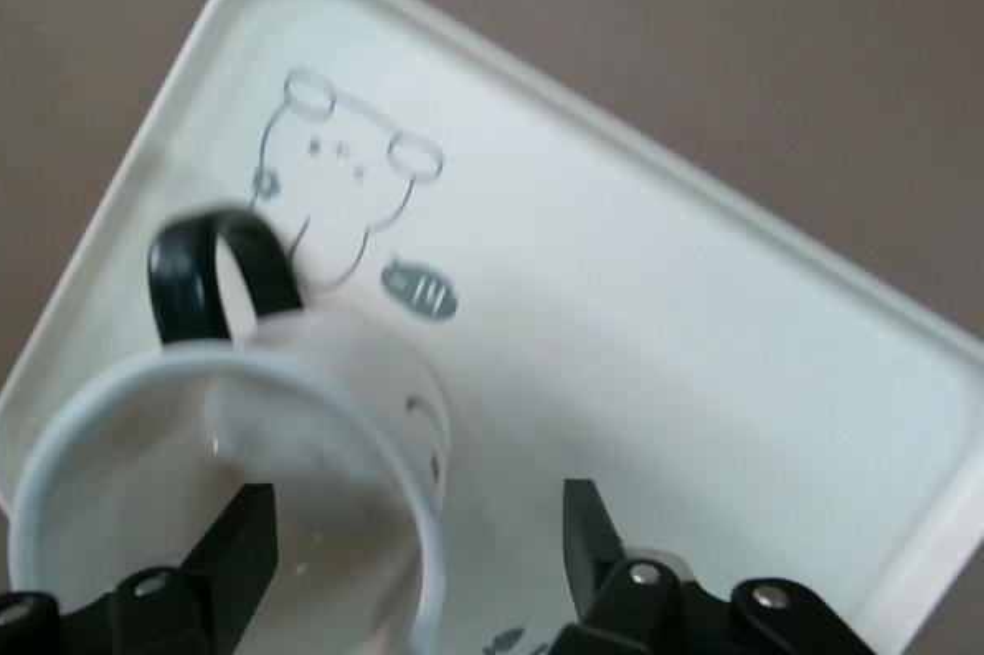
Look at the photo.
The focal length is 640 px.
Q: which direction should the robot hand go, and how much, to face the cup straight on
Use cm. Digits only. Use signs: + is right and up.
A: (-7.7, 1.2)
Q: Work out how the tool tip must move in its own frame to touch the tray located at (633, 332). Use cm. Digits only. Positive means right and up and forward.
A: (6.8, 3.5, 5.5)
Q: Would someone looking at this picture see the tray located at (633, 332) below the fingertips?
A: no
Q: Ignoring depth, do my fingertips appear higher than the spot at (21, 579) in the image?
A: yes
